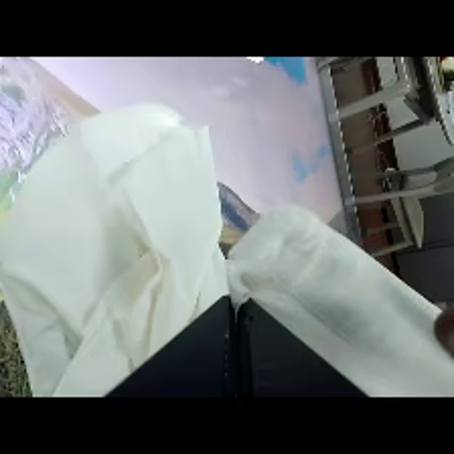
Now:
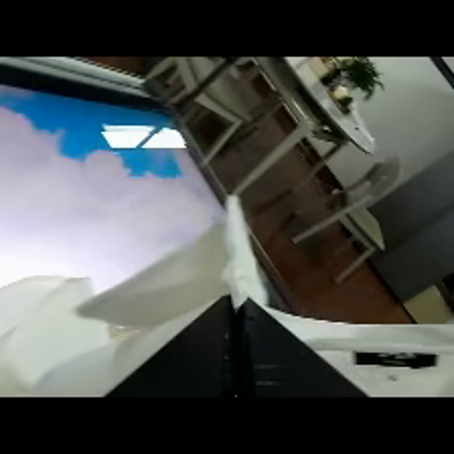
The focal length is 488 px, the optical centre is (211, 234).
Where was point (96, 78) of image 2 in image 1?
out of view
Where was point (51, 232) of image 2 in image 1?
[191, 102]
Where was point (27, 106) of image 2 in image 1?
out of view
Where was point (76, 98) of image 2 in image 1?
out of view
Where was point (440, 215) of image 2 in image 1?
out of view
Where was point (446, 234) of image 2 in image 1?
out of view
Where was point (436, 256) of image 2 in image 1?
out of view
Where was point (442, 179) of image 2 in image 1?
out of view
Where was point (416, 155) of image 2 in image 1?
out of view
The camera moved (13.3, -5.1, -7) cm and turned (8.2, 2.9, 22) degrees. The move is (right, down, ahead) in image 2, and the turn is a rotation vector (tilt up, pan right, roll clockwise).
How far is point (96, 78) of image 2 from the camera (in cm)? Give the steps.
In image 1: out of view, so can't triangulate
Depth by eye ≈ 114.9 cm
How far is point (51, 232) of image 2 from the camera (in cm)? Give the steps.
In image 1: (191, 102)
Lens distortion: small
Without the rotation = (191, 102) rotated by (-8.2, -2.9, -22) degrees = (134, 194)
Parallax in x = 134 − 51 = 83 px
Pixels from centre = 134 − 211 = -77 px
Depth = (focal length × move right − pixels from centre × move ahead) / parallax = (488 × 13.3 − (-77) × (-7)) / 83 = (6490.4 − 539) / 83 = 5951.4 / 83 = 71.7 cm
